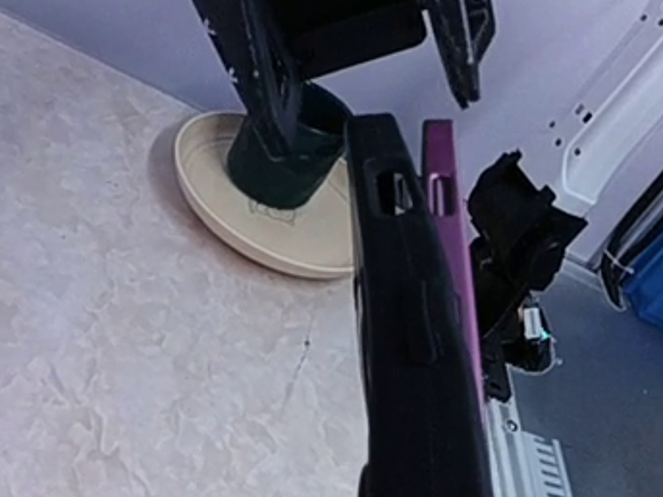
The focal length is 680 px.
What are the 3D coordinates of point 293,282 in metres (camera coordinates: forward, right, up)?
(0.528, -0.029, -0.026)

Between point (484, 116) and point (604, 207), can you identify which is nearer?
point (484, 116)

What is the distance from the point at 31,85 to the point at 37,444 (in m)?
0.34

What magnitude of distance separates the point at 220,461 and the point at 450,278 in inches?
12.48

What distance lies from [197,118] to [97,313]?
0.746 feet

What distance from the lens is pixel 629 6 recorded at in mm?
642

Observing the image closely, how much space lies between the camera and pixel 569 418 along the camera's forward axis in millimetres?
557

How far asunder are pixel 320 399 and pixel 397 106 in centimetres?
37.7

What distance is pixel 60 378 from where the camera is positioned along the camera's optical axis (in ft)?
1.17

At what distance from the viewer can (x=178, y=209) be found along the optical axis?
52.0cm

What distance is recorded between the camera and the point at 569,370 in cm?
61.9

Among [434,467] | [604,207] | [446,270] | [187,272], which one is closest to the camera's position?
[434,467]

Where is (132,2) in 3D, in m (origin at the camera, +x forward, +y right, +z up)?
(0.661, -0.214, 0.251)

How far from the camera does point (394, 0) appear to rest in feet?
0.72

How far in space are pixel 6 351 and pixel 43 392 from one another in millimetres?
32

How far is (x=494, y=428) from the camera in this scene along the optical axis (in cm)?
50.3

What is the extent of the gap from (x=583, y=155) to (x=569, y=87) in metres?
0.22

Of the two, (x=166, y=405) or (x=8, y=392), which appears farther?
(x=166, y=405)

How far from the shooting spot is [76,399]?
0.35 m

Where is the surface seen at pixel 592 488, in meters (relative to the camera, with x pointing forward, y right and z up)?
(0.500, 0.206, -0.197)

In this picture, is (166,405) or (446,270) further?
(166,405)

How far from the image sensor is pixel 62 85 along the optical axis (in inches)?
22.00

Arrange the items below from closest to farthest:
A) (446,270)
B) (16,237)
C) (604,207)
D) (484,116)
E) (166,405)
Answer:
(446,270), (166,405), (16,237), (484,116), (604,207)
